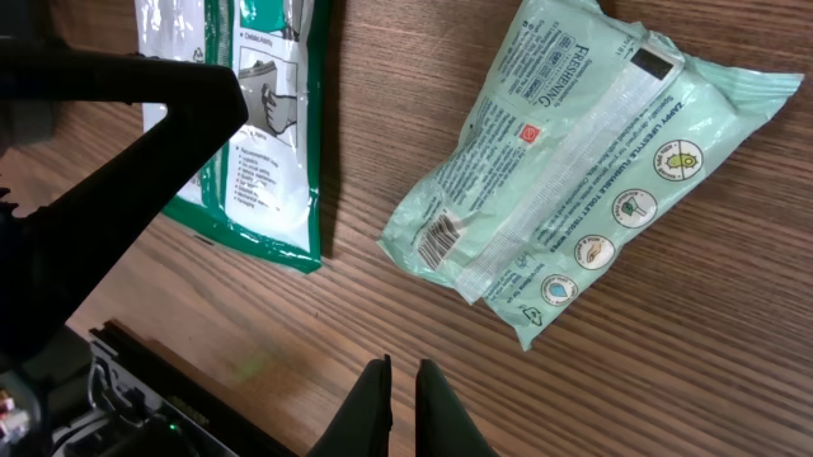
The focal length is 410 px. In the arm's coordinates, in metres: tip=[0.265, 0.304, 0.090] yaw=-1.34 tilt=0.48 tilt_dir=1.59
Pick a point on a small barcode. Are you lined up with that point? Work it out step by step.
Small barcode: at (441, 235)
Going straight down, the gripper lands at: (491, 263)
Offset right in the picture ≈ -0.022 m
Offset up in the picture ≈ 0.006 m
Picture right, in the arm's axes = (cos(yaw), sin(yaw)) = (cos(-1.34), sin(-1.34)) = (0.229, -0.973)
Picture up, in the arm's axes = (-sin(yaw), cos(yaw)) = (0.973, 0.229)
Move = offset right * picture right + offset up * picture up = -0.022 * (0.229, -0.973) + 0.006 * (0.973, 0.229) = (0.001, 0.023) m
Target = tip + move = (0.265, 0.304) + (0.001, 0.023) = (0.266, 0.327) m
Length of the move = sqrt(0.001^2 + 0.023^2) = 0.023 m
Lined up (within 0.02 m)? 0.023 >= 0.02, so no
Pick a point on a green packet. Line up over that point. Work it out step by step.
Green packet: at (607, 119)
Going straight down, the gripper lands at: (491, 263)
Offset right in the picture ≈ 0.032 m
Offset up in the picture ≈ 0.054 m
Picture right, in the arm's axes = (cos(yaw), sin(yaw)) = (cos(-1.34), sin(-1.34)) = (0.229, -0.973)
Picture up, in the arm's axes = (-sin(yaw), cos(yaw)) = (0.973, 0.229)
Move = offset right * picture right + offset up * picture up = 0.032 * (0.229, -0.973) + 0.054 * (0.973, 0.229) = (0.060, -0.019) m
Target = tip + move = (0.265, 0.304) + (0.060, -0.019) = (0.325, 0.285) m
Length of the move = sqrt(0.060^2 + (-0.019)^2) = 0.063 m
Lined up before the move (within 0.02 m)? 0.063 >= 0.02, so no
